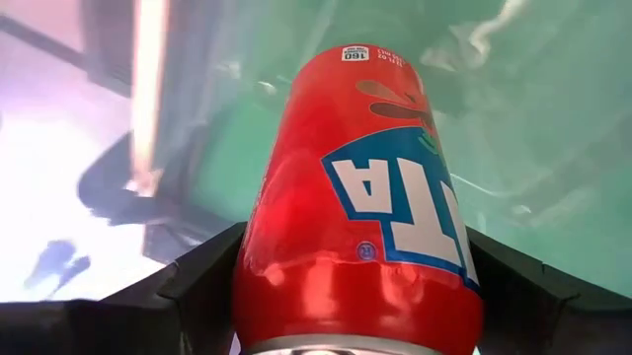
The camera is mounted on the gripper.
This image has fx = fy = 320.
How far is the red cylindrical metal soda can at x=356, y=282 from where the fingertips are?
about 48 millimeters

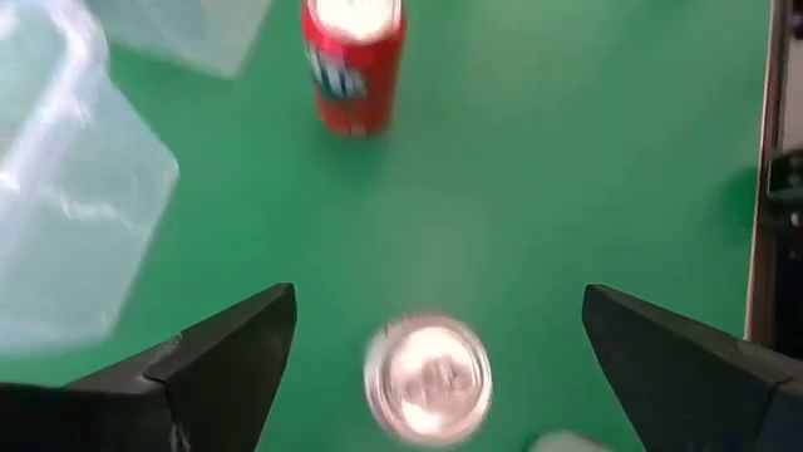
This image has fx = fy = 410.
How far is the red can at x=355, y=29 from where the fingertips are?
about 183 millimeters

